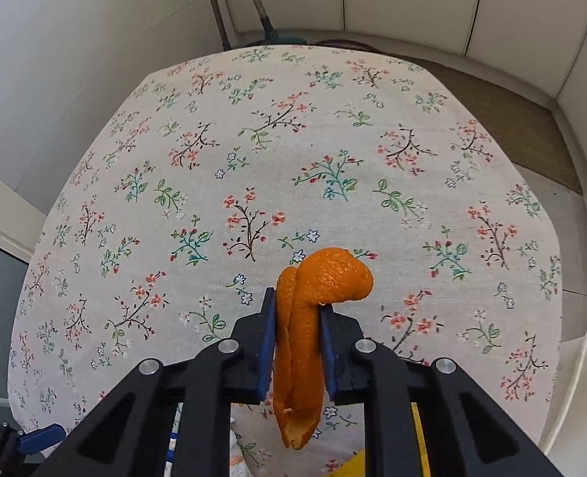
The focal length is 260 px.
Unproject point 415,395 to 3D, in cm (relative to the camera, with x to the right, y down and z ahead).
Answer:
(3.6, 4.7, 6.1)

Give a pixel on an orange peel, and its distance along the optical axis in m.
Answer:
[306,334], 0.096 m

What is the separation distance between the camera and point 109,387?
161 mm

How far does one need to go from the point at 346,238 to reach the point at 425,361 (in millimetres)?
105

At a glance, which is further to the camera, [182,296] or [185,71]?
[185,71]

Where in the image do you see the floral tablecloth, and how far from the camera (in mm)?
[260,156], 220 mm

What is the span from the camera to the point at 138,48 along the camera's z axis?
1.361 feet

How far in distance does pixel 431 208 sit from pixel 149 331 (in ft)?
0.801

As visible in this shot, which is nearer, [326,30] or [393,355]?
[393,355]

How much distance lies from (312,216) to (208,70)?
258 millimetres

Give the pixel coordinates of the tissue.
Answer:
[238,466]

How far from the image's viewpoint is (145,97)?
309mm

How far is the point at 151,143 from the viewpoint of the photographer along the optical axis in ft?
0.832

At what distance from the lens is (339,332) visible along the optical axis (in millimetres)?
86

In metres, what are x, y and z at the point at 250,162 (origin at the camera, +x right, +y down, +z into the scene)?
(-0.038, -0.067, 0.220)

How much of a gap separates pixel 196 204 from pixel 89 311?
6.05 inches

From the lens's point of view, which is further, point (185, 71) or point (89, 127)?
point (89, 127)

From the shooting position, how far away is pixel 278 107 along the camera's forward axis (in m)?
0.239

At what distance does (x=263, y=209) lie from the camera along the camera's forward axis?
0.204 meters

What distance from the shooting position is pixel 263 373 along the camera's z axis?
7.1cm
